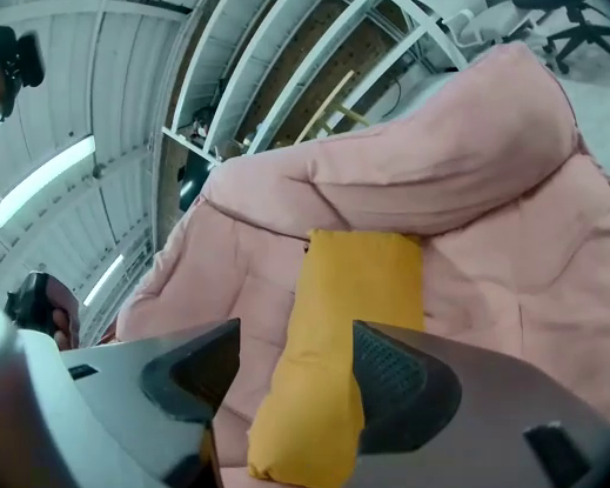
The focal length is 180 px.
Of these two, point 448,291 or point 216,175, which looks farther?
point 216,175

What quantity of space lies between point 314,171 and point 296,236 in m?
0.143

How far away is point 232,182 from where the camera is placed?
39.8 centimetres

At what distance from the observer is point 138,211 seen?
3.111 m

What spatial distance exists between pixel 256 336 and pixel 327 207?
28.4 centimetres

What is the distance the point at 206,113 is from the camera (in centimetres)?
134.0

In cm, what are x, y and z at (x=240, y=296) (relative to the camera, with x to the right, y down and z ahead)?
(-12.9, 10.8, 33.9)

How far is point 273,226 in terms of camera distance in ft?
1.274

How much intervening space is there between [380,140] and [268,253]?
302mm

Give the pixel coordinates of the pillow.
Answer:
(346, 340)

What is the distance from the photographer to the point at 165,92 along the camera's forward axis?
1.526 meters

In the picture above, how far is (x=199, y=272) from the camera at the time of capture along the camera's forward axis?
1.069 feet

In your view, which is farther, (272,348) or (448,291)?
(272,348)

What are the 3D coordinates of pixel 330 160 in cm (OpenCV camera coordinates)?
(4.8, -15.0, 30.2)

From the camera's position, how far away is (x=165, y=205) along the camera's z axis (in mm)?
3211

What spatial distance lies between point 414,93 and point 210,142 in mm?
2061

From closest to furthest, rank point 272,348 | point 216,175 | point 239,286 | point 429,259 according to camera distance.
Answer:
point 429,259 → point 272,348 → point 239,286 → point 216,175

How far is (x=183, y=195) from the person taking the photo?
2288 millimetres
